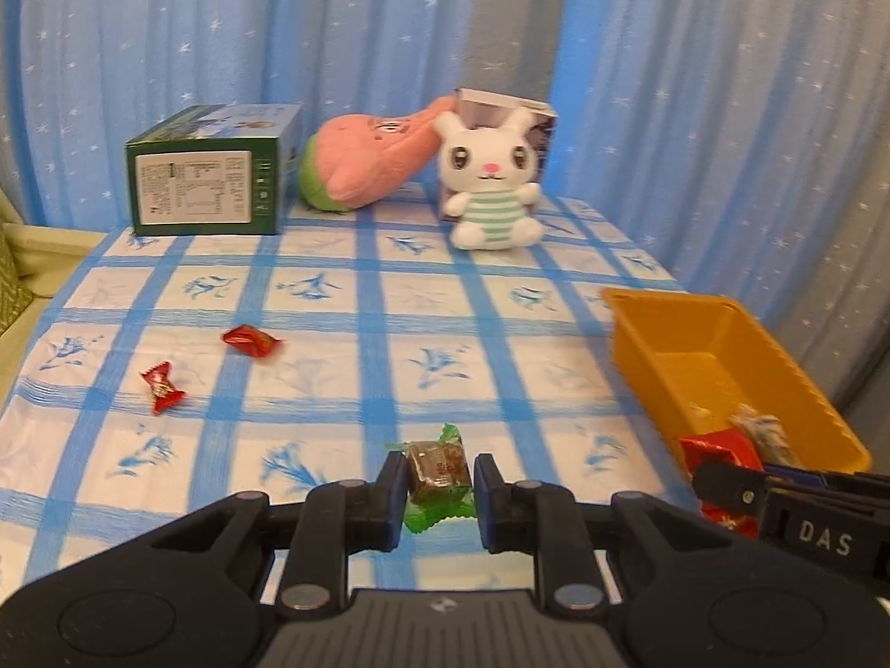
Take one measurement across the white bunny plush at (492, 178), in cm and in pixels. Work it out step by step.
Actual size ≈ 11.5 cm
Endpoints: (443, 182), (533, 175)
Size in the image = √((533 − 443)² + (182 − 175)²) = 90 px
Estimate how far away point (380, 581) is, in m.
0.252
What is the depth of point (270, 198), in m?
0.521
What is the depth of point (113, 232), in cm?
50.6
